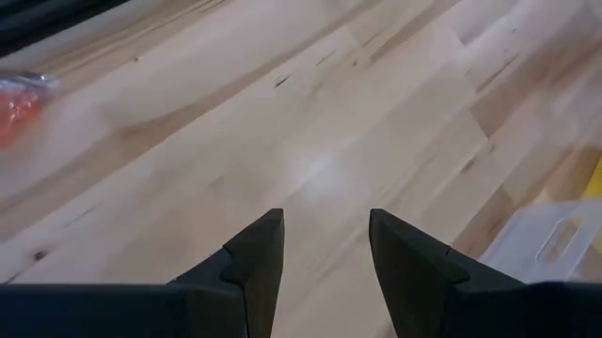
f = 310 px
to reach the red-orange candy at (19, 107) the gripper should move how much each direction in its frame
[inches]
left 7.2 inches / up 1.2 inches / forward 3.5 inches
